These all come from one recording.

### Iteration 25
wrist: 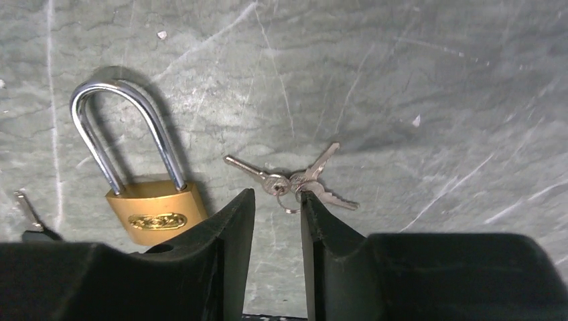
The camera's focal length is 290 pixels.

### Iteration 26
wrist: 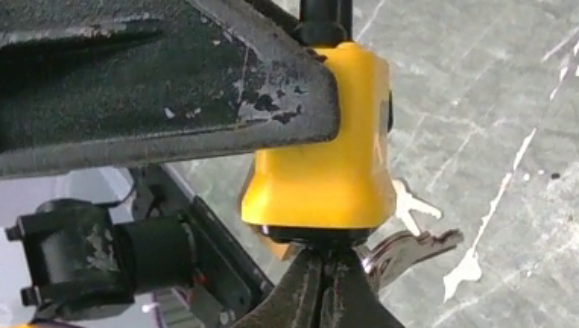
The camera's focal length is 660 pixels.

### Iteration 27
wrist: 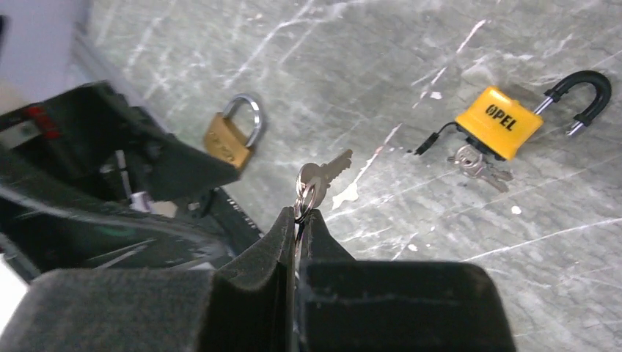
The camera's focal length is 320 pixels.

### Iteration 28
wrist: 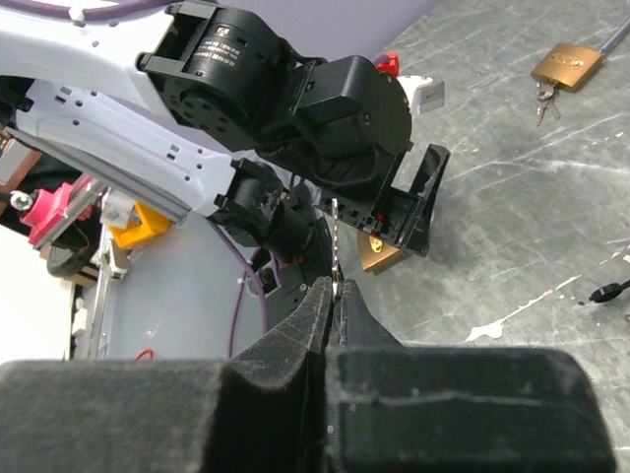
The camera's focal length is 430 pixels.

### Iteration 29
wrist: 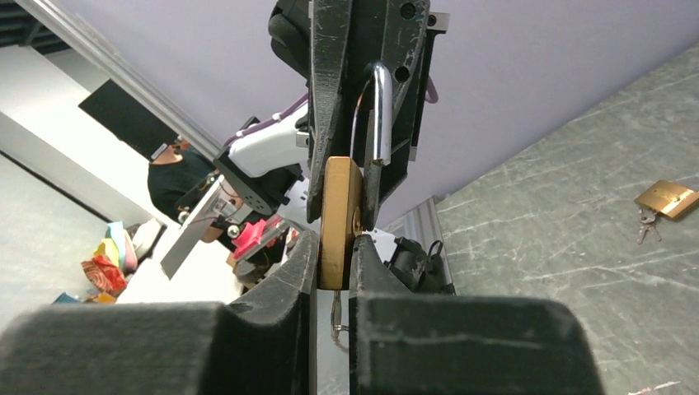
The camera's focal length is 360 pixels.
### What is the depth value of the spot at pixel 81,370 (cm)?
3.0

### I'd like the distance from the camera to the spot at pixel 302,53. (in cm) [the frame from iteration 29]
29.2

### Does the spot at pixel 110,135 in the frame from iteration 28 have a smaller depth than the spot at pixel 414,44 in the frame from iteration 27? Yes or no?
No.

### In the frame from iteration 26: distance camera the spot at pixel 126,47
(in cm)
12.5

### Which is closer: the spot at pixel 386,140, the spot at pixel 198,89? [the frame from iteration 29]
spot at pixel 386,140

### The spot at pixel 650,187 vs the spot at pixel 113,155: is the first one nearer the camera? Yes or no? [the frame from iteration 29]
Yes.

